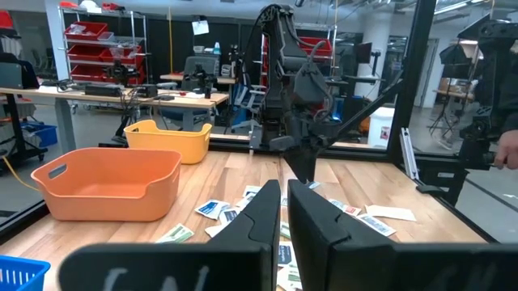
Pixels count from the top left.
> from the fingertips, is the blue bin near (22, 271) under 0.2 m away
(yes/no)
no
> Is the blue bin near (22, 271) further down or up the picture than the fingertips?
down
